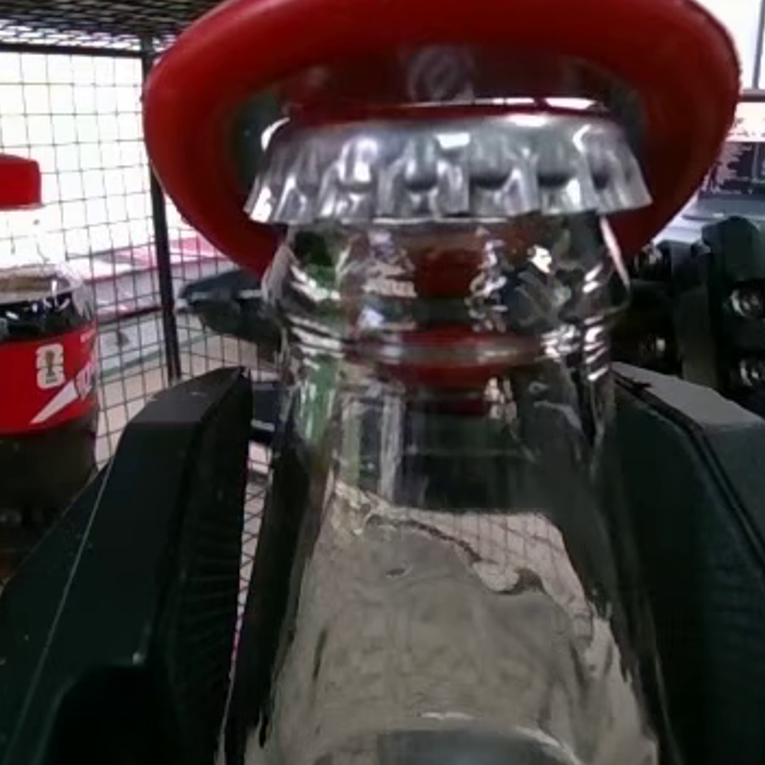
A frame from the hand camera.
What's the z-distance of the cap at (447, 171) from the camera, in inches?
I'd estimate 2.6 inches.
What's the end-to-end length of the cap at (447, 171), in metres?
I'd guess 0.031 metres.
